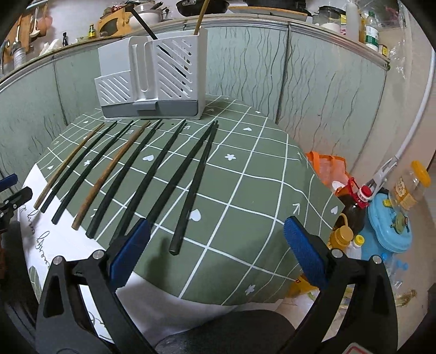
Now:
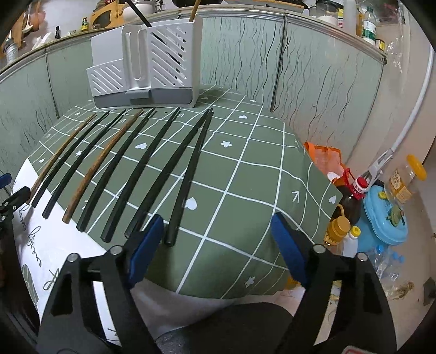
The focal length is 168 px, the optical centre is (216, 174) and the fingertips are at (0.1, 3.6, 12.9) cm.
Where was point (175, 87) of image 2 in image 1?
[181, 99]
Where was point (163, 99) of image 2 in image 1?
[170, 111]
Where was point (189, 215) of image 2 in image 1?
[193, 226]
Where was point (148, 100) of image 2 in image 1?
[155, 111]
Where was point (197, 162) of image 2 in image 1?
[202, 175]
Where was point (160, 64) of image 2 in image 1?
[166, 76]
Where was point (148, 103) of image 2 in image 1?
[155, 114]
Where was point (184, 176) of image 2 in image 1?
[189, 188]
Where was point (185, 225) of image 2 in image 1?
[189, 235]
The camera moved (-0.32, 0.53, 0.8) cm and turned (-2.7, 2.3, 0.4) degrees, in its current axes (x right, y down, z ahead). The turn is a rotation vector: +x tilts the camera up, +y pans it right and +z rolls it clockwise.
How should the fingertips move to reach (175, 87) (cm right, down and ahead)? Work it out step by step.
Same point in image 1: (181, 99)
Lens distortion: too large to triangulate
Depth ≈ 26.5 cm
Right of the camera ≈ -7.3 cm
Down from the camera ≈ -15.5 cm
From the fingertips = (right, down, depth) - fingertips = (-7.3, -15.5, 26.5) - (0.1, 3.6, 12.9) = (-7.4, -19.1, 13.6) cm
Would closing now pinch that exact spot? no
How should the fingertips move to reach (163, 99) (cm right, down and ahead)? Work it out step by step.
Same point in image 1: (170, 111)
Lens distortion: too large to triangulate
Depth ≈ 28.0 cm
Right of the camera ≈ -9.8 cm
Down from the camera ≈ -14.0 cm
From the fingertips = (right, down, depth) - fingertips = (-9.8, -14.0, 28.0) - (0.1, 3.6, 12.9) = (-9.9, -17.6, 15.1) cm
Would closing now pinch that exact spot? no
